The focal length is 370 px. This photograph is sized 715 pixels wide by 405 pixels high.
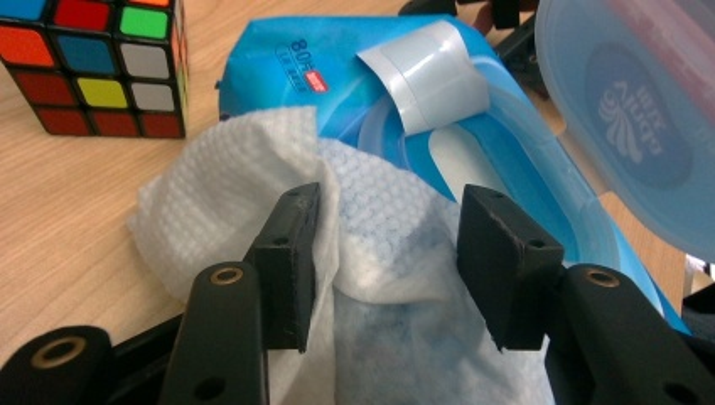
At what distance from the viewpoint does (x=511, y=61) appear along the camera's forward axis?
0.711 feet

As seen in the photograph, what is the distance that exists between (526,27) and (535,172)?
0.122 m

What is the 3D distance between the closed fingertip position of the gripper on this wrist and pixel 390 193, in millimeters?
16

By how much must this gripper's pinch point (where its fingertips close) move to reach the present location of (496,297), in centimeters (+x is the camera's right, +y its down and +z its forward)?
(2.1, 1.3, -3.4)

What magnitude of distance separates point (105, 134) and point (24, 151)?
31mm

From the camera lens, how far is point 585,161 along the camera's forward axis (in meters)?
0.135

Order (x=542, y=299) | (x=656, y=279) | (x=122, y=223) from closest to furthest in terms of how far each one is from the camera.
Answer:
1. (x=542, y=299)
2. (x=122, y=223)
3. (x=656, y=279)

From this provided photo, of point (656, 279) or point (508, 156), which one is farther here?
point (656, 279)

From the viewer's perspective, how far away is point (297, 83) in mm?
128

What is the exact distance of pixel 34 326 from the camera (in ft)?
0.417

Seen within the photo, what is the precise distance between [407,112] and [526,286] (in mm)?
70

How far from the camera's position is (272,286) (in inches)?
2.76

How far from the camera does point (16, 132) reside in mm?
158

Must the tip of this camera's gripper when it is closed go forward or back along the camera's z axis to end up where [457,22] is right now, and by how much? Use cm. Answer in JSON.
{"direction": "forward", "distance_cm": 3.2}

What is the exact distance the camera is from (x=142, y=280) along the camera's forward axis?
144 millimetres

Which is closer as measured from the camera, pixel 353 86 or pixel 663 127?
pixel 663 127

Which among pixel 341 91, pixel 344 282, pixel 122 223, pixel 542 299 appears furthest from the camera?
pixel 122 223

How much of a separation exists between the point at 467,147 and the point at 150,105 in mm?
132

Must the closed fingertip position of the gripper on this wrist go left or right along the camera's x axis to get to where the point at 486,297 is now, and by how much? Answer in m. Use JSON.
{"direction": "right", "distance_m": 0.020}

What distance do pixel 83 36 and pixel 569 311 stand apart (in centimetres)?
16.5

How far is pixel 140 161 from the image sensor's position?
0.168m

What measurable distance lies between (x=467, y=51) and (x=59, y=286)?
0.176m

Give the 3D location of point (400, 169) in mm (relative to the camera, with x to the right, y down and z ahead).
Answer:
(12, -10, 104)

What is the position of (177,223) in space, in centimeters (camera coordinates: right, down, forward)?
(-5.7, 0.6, 11.5)

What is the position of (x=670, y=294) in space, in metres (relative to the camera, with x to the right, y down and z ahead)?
(0.192, 0.056, 0.223)

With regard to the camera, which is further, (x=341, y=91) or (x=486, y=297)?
(x=341, y=91)

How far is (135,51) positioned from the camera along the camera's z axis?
133mm
